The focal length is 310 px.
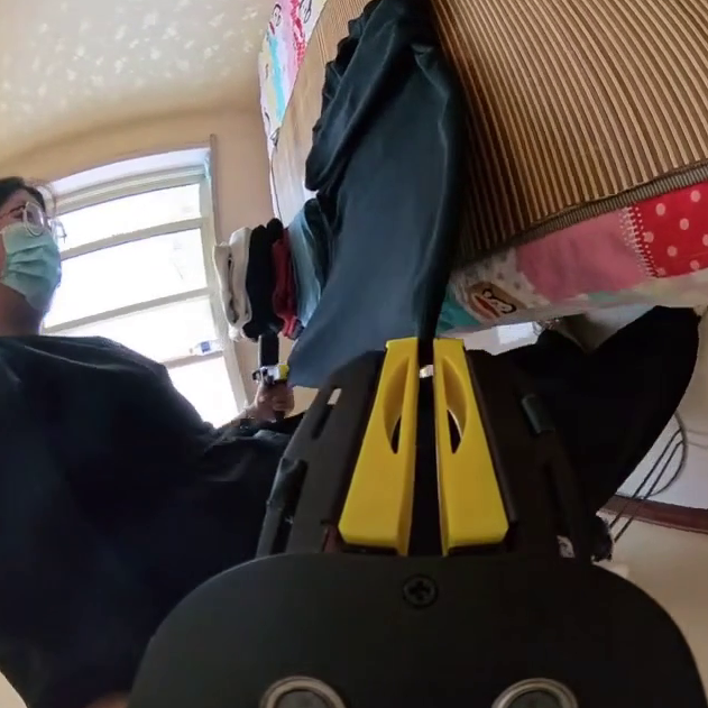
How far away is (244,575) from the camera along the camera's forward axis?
0.165 feet

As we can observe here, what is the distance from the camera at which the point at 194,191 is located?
1.853 m

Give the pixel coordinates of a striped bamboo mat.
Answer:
(667, 46)

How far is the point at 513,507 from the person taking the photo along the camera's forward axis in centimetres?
5.9

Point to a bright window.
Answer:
(145, 265)

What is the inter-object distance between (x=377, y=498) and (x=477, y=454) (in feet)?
0.089

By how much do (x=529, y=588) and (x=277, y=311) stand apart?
3.320ft

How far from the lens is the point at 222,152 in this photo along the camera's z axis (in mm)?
1715

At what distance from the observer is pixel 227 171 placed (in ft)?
5.720

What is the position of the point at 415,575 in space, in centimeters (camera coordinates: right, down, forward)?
(0.9, 3.8, 4.6)

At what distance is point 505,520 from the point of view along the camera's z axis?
5.7 centimetres

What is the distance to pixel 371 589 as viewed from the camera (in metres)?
0.045

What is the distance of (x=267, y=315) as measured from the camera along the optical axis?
1.004m

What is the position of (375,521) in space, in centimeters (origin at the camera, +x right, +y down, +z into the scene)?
(0.3, 3.6, 6.3)
